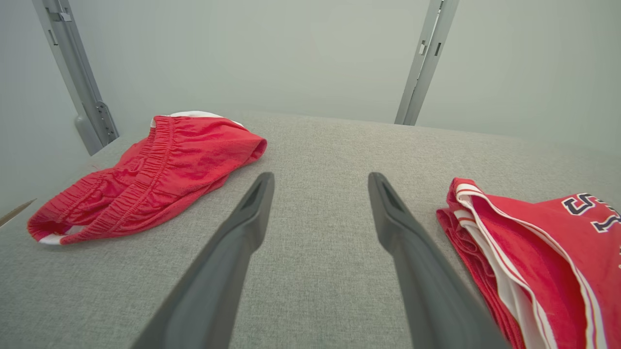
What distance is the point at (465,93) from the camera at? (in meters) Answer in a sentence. From where the picture was taken, the point at (465,93) is about 0.744 meters away.
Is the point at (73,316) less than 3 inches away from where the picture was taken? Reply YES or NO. NO
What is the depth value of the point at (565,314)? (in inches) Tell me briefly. The point at (565,314) sits 6.5 inches from the camera.
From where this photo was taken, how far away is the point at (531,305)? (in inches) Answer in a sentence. The point at (531,305) lies at roughly 6.8 inches from the camera.
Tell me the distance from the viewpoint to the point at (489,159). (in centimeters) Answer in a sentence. In this image, the depth of the point at (489,159) is roughly 37.4 centimeters.
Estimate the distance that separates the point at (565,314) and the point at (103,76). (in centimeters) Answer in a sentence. The actual distance between the point at (565,314) and the point at (103,76) is close to 106.8 centimeters.
